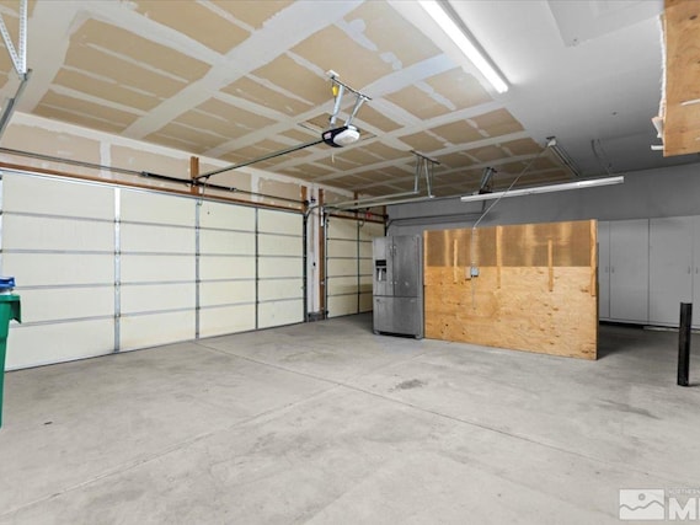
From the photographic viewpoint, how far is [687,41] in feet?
4.87

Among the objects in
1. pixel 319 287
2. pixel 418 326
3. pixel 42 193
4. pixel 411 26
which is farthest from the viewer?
pixel 319 287

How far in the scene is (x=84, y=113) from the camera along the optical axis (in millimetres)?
4526

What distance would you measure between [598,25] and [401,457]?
3641 millimetres

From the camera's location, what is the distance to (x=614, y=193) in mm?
7433

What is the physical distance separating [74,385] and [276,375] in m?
2.21

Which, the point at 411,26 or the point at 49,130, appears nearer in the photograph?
the point at 411,26

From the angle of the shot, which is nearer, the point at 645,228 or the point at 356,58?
the point at 356,58

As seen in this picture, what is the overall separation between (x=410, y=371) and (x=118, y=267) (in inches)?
184

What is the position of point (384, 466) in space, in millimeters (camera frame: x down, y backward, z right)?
(1329, -2259, 226)

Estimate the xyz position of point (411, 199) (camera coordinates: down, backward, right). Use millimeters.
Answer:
(-1273, -7047, 1256)

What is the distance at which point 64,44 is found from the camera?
3.12 meters

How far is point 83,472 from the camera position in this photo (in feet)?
7.34

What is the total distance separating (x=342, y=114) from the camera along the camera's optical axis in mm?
4568

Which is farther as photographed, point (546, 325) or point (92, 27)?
point (546, 325)

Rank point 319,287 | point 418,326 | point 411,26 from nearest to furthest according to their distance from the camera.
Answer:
point 411,26 < point 418,326 < point 319,287

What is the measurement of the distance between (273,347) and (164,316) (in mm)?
1975

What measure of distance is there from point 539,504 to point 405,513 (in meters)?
0.74

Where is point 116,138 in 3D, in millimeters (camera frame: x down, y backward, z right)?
(-1893, -5332, -3557)

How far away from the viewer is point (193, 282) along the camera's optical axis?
6293mm

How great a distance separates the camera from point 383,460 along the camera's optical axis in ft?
7.64

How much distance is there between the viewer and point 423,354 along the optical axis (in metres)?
5.09

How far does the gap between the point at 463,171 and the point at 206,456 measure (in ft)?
22.6
